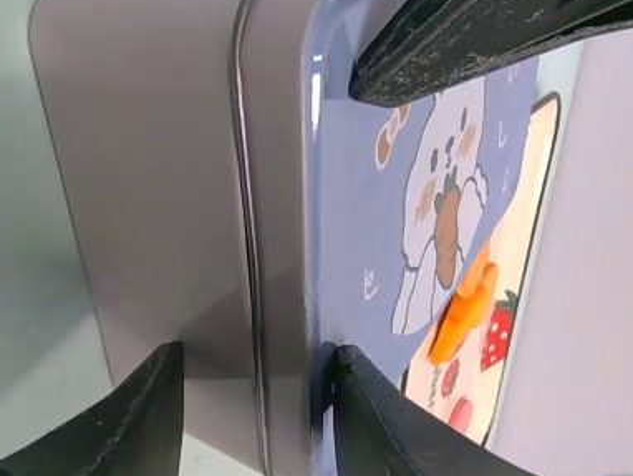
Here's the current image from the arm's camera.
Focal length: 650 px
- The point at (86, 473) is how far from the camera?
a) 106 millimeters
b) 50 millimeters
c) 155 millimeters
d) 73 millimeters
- d
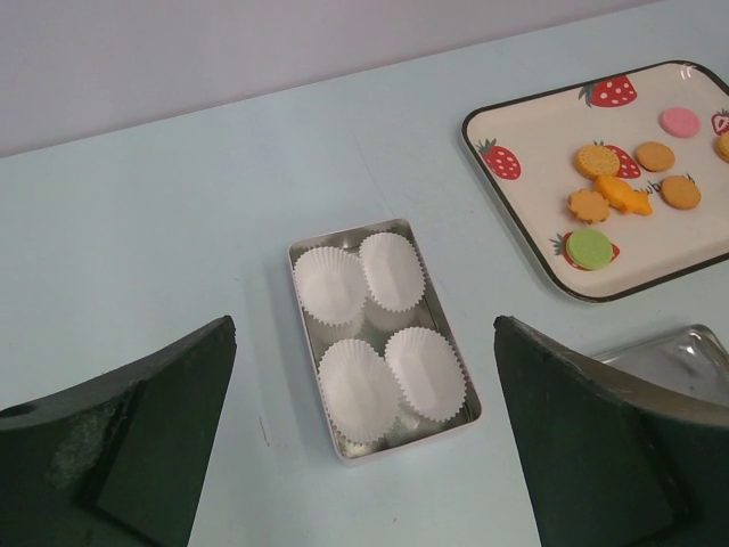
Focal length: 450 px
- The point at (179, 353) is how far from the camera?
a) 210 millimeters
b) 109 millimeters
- b
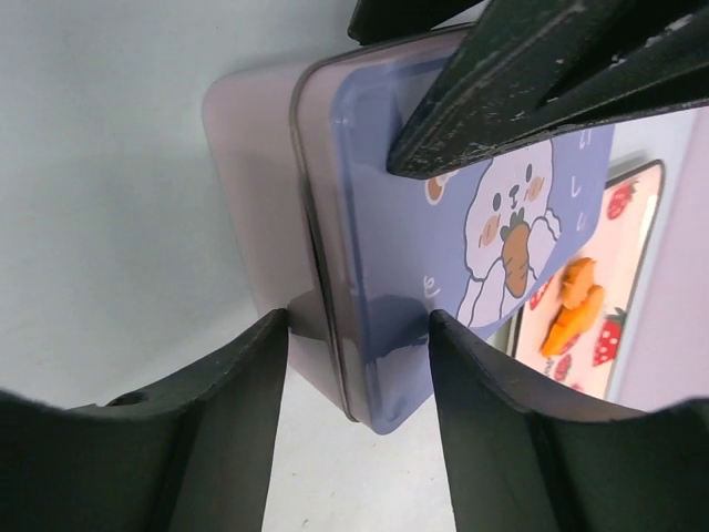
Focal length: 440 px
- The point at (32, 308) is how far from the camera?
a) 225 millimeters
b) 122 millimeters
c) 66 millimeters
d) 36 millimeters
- b
